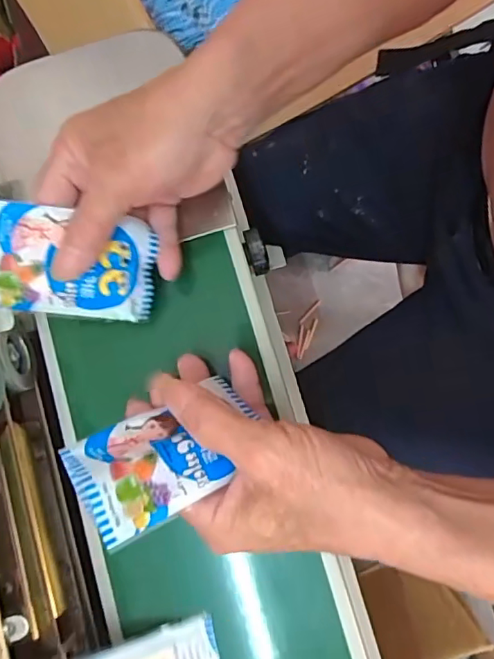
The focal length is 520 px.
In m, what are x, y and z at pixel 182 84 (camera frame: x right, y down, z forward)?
(-0.032, -0.121, 0.250)

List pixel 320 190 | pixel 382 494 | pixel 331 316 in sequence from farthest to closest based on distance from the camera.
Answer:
pixel 331 316 > pixel 320 190 > pixel 382 494

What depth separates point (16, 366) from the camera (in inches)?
13.69

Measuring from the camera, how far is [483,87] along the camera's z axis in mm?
425

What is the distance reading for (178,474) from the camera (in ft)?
0.86

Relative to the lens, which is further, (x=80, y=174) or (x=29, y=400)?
(x=29, y=400)

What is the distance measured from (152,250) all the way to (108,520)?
0.513ft

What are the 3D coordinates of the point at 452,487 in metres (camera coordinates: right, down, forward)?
(0.103, 0.079, 0.270)

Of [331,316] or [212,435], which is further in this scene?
[331,316]

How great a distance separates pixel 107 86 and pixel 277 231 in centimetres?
22.2

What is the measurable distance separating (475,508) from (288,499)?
93 mm

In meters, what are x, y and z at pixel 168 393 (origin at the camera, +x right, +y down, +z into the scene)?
(-0.041, 0.033, 0.273)

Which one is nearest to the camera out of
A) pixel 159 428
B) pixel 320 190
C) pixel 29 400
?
pixel 159 428

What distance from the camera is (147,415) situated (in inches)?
11.47

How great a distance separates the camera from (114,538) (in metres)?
0.24

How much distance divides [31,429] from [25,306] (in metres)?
0.10

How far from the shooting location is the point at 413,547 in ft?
0.79

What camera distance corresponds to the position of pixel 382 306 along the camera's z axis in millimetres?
1010

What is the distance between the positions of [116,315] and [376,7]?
9.11 inches

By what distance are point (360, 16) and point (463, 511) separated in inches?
10.37

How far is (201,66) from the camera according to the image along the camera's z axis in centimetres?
25.2

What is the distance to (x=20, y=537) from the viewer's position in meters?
0.30

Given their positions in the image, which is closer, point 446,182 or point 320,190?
point 446,182
